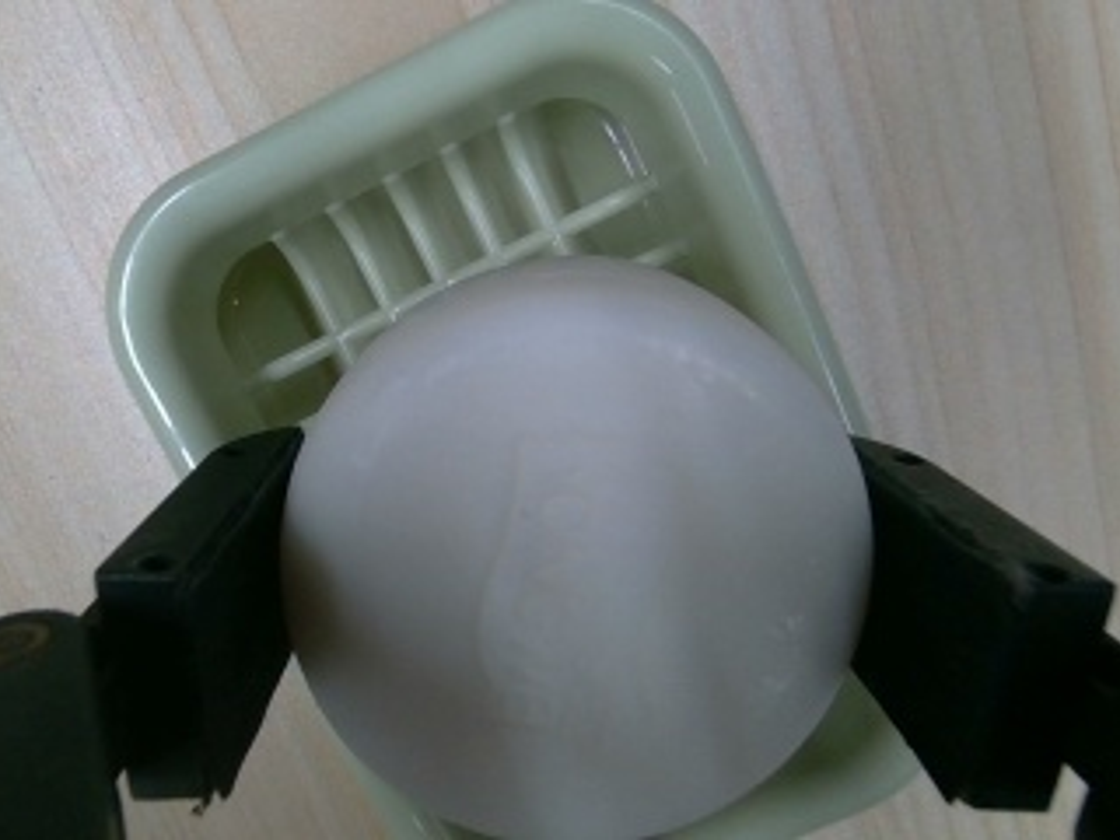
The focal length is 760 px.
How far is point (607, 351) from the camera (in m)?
0.069
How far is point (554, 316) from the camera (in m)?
0.069
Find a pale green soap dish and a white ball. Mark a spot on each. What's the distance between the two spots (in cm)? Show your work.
Pale green soap dish: pixel (540, 141), depth ≈ 10.6 cm
White ball: pixel (579, 533), depth ≈ 7.1 cm
Difference in the image plane ≈ 5.0 cm
Depth difference = 10.6 − 7.1 = 3.5 cm
Total distance = √(difference in the image plane² + depth difference²) = √(5.0² + 3.5²) = 6.1 cm
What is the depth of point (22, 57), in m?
0.118
